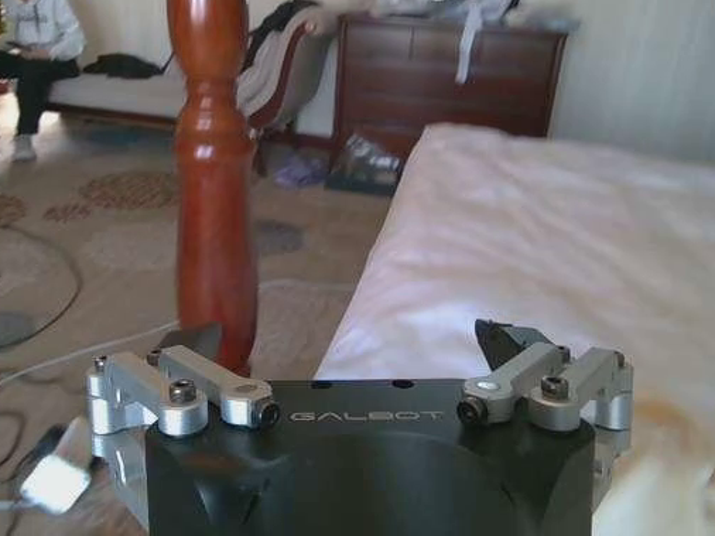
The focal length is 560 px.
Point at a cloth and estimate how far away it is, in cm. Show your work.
Pixel: (43, 20)
Edge pixels: (5, 11), (77, 18)
Apparent size = sqrt((77 - 5)^2 + (18 - 11)^2) = 72 px
Actual size: about 40.2 cm
Distance from the camera = focal length * actual size / apparent size = 560 * 40.2 / 72 = 312.7 cm
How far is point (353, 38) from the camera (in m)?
3.05
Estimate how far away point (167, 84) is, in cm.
352.6
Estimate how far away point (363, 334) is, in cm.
64.8
